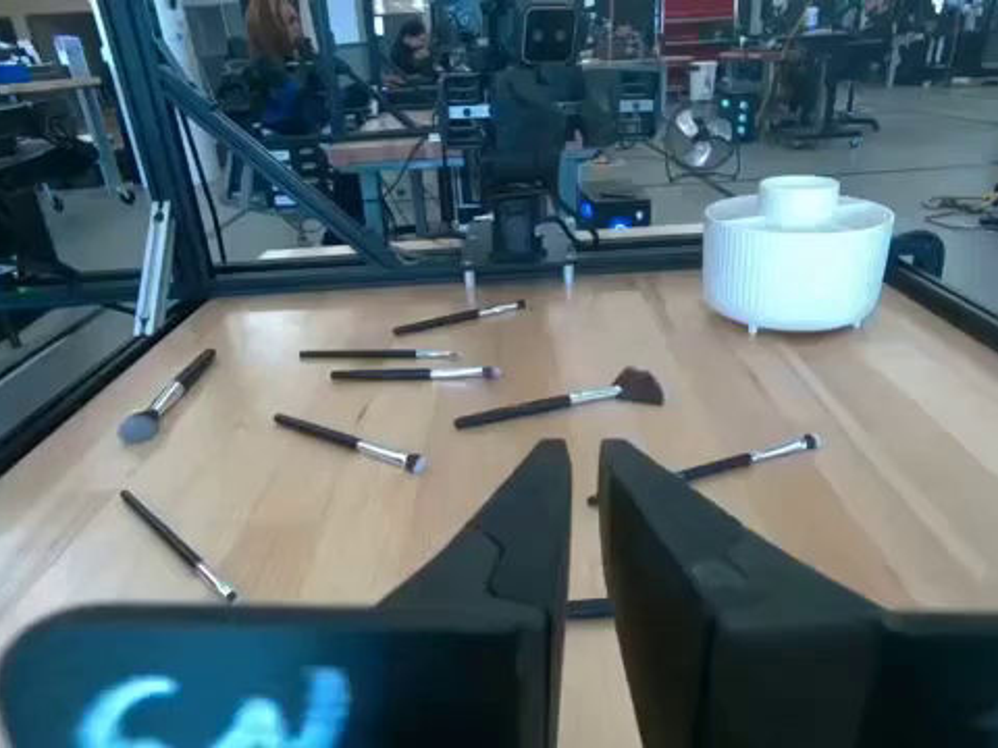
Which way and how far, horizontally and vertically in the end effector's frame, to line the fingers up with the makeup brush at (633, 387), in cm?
Right by 7.4 centimeters and down by 12.7 centimeters

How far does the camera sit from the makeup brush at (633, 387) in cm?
49.8 centimeters

